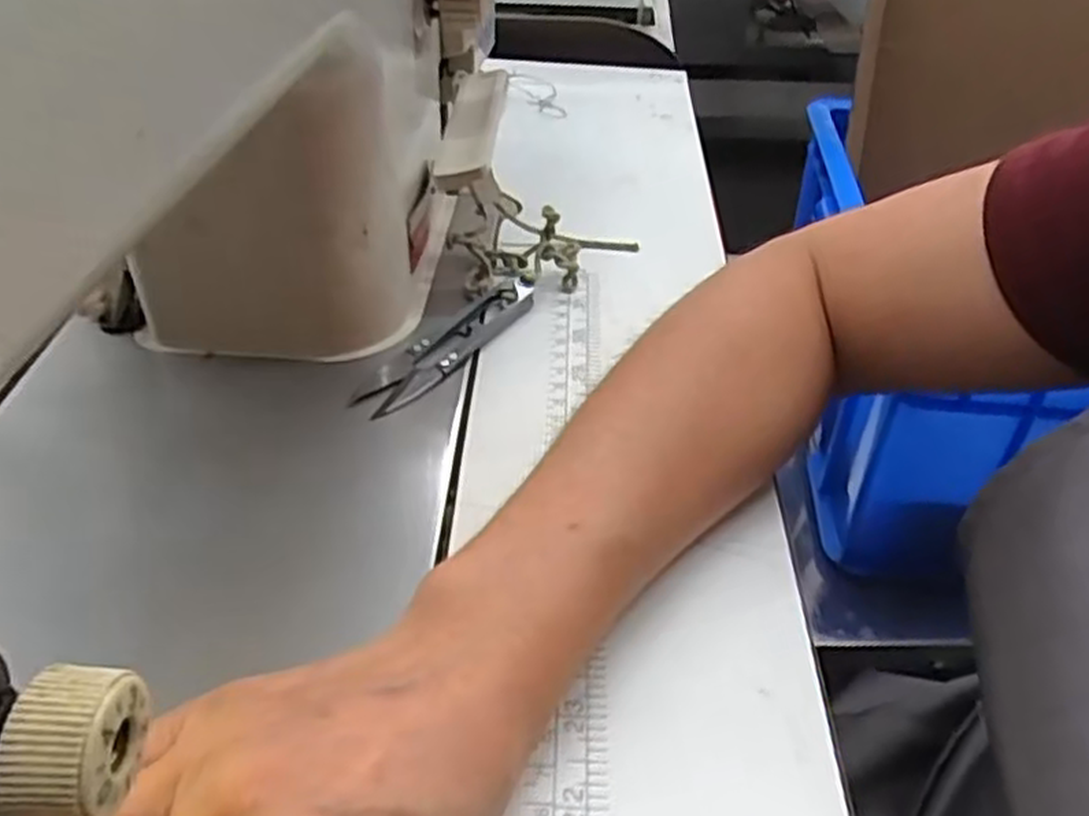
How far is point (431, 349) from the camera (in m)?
0.380
